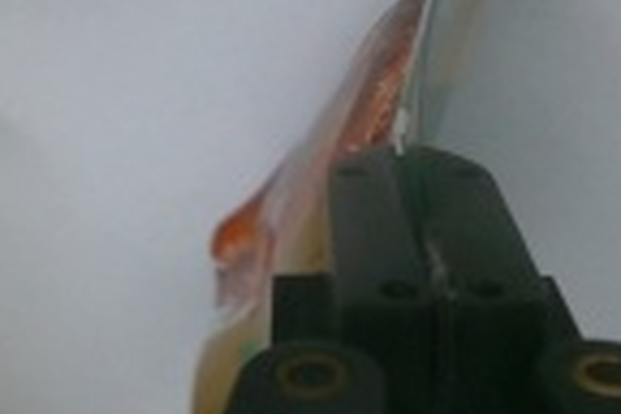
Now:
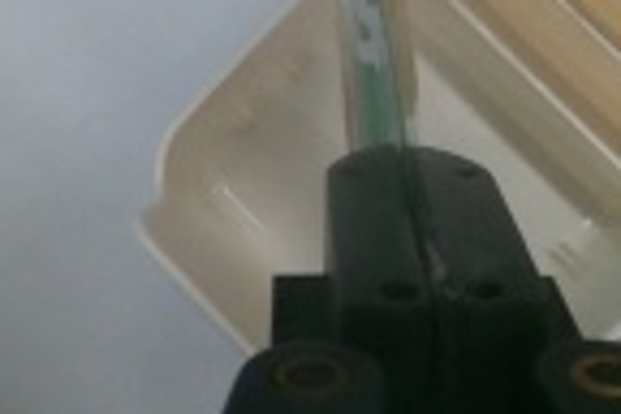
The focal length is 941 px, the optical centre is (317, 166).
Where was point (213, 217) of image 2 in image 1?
out of view
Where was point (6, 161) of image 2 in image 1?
out of view
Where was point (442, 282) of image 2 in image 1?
on the gripper
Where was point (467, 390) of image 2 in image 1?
on the gripper
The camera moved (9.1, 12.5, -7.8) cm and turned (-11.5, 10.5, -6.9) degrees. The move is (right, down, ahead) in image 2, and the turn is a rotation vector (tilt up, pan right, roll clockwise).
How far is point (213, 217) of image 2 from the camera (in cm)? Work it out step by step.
Same point in image 1: out of view, so can't triangulate
Depth by eye ≈ 35.8 cm
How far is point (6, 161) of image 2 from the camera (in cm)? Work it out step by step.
Same point in image 1: out of view, so can't triangulate
Depth by eye ≈ 37.7 cm
